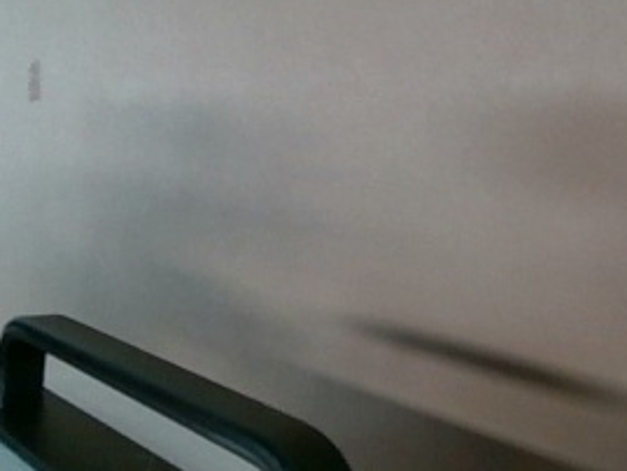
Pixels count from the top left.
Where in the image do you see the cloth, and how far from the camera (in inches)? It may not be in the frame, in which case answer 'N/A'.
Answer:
N/A
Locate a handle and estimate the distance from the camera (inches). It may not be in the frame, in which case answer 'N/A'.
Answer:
x=189, y=395, 8.6 in
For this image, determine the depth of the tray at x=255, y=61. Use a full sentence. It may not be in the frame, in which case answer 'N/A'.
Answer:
N/A
